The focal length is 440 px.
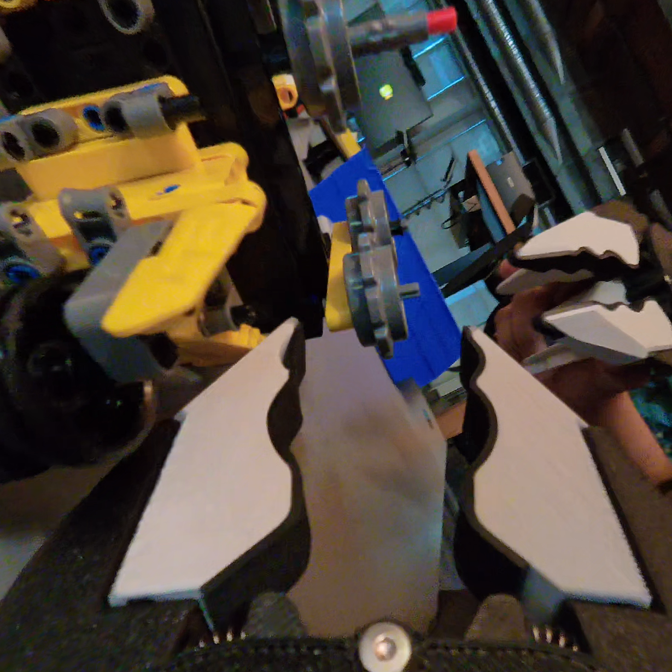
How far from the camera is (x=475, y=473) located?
7.6 centimetres

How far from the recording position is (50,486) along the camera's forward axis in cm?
11.0

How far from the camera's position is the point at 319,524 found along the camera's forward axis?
209 millimetres

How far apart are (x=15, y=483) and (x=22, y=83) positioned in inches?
3.63

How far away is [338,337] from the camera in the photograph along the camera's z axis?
41.6cm

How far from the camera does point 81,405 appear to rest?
0.072 m

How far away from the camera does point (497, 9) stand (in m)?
5.069

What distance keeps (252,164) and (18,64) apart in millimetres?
52

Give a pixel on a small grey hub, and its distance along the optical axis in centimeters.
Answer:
(371, 277), 12.3 centimeters

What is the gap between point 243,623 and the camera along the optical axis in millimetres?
65

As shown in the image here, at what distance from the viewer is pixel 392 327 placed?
13.0 centimetres

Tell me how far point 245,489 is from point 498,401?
0.056 metres

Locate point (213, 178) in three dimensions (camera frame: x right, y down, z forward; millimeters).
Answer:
(-25, -33, 102)

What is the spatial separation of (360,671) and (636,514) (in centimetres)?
5.1

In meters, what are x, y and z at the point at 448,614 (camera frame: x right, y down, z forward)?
(0.078, 0.193, 0.280)
